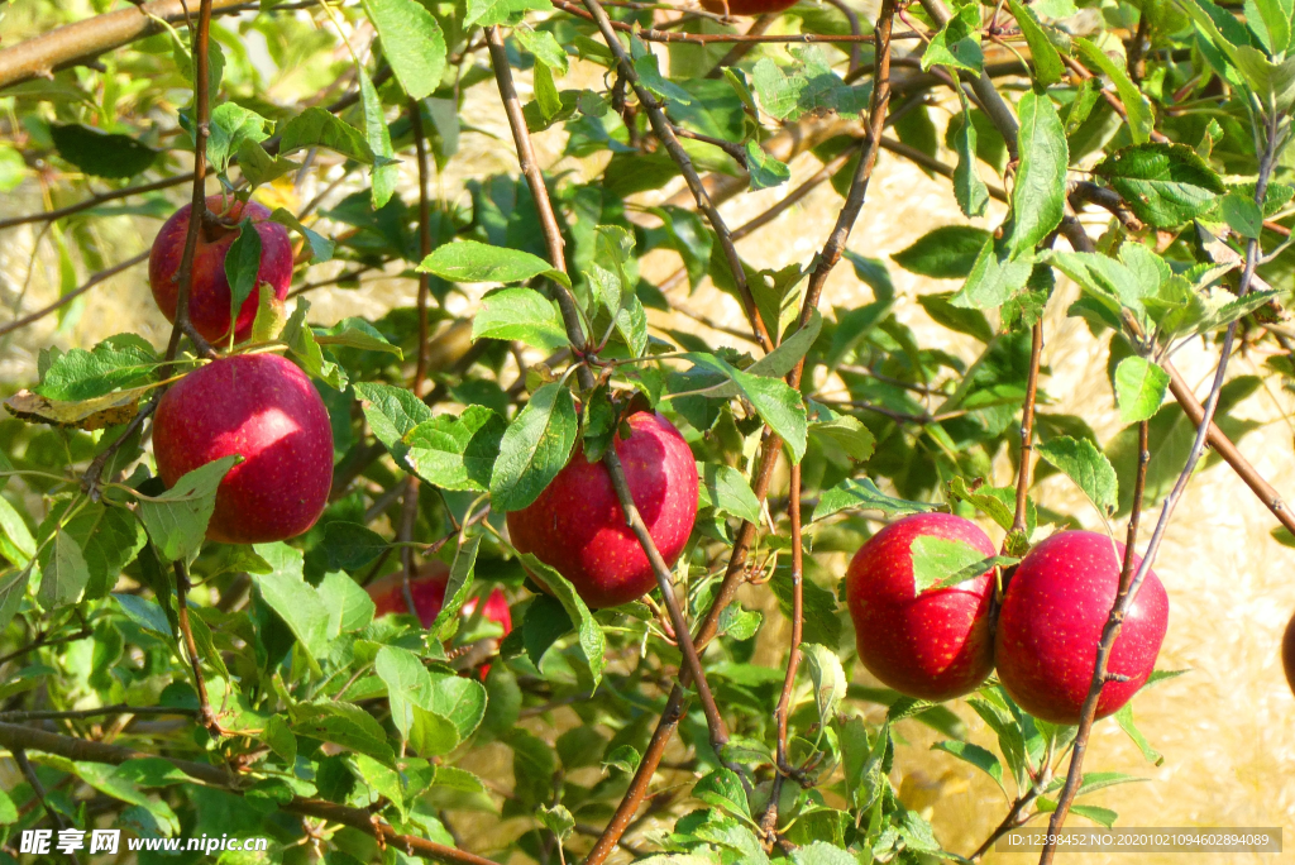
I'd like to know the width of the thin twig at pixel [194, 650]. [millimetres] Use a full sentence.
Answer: To fit around the thin twig at pixel [194, 650], the fingers should spread 5 millimetres.
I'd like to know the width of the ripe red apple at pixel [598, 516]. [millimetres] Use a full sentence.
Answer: To fit around the ripe red apple at pixel [598, 516], the fingers should spread 71 millimetres.
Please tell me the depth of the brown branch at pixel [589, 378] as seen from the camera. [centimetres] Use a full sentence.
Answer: The camera sees the brown branch at pixel [589, 378] at a depth of 58.6 centimetres.
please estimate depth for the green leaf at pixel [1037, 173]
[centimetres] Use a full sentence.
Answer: The green leaf at pixel [1037, 173] appears at a camera distance of 62.8 centimetres.
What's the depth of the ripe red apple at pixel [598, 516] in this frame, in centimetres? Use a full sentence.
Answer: The camera is separated from the ripe red apple at pixel [598, 516] by 60.2 centimetres.
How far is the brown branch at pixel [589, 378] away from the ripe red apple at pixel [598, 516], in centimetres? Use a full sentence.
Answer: The straight-line distance between the brown branch at pixel [589, 378] and the ripe red apple at pixel [598, 516] is 5.6 centimetres.
